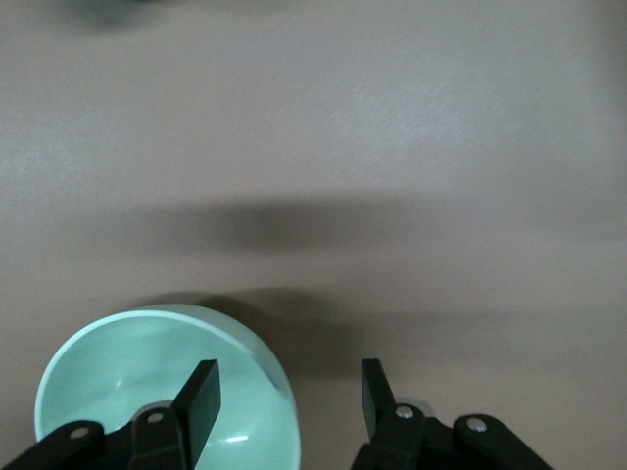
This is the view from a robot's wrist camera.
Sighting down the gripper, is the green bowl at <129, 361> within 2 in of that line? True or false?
false
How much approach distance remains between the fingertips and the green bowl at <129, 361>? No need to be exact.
approx. 2 in
